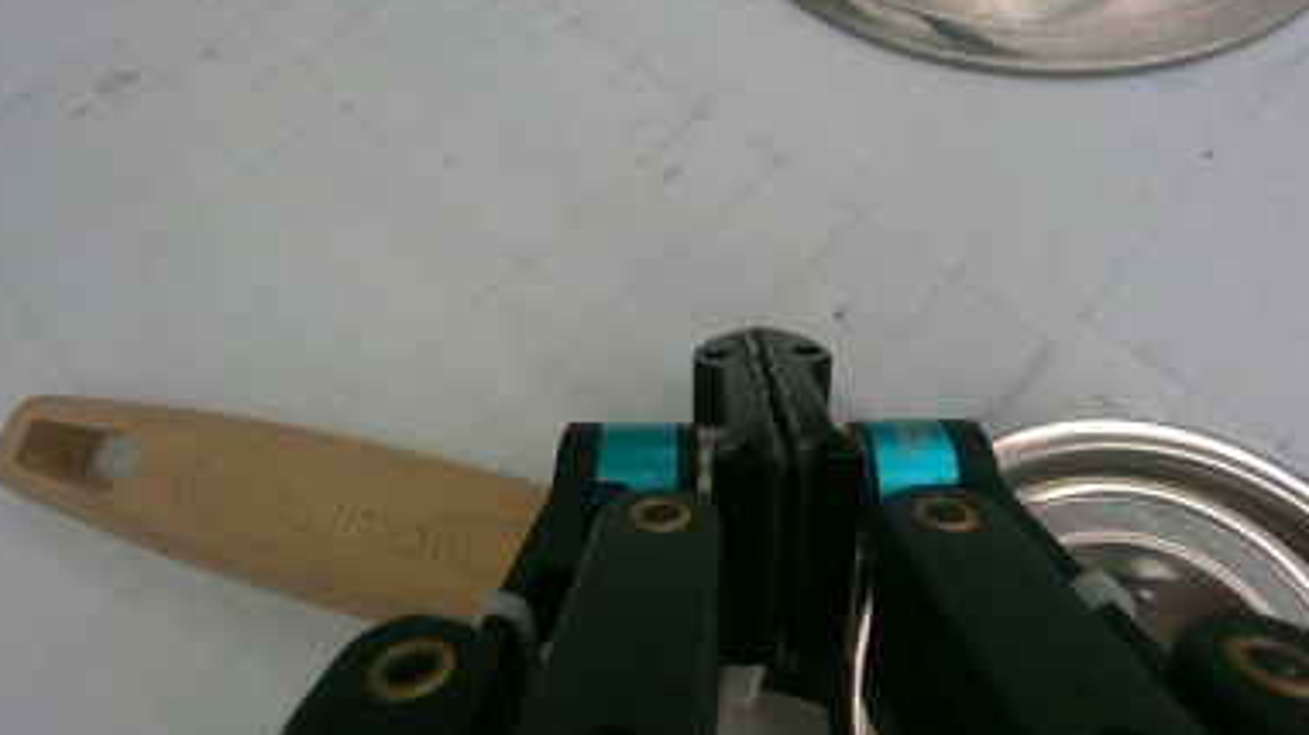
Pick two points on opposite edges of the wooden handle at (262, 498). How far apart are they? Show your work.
Physical size ≈ 2.2 cm
Opposite edges: (243, 578), (279, 428)
Apparent size = sqrt((279 - 243)^2 + (578 - 428)^2) = 154 px
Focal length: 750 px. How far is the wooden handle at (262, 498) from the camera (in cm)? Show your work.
Distance from the camera = focal length * physical size / apparent size = 750 * 2.2 / 154 = 10.7 cm
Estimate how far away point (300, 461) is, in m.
0.108
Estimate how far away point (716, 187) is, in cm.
14.0
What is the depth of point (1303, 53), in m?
0.144
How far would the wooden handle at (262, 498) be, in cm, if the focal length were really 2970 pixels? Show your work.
Distance from the camera = focal length * physical size / apparent size = 2970 * 2.2 / 154 = 42.4 cm
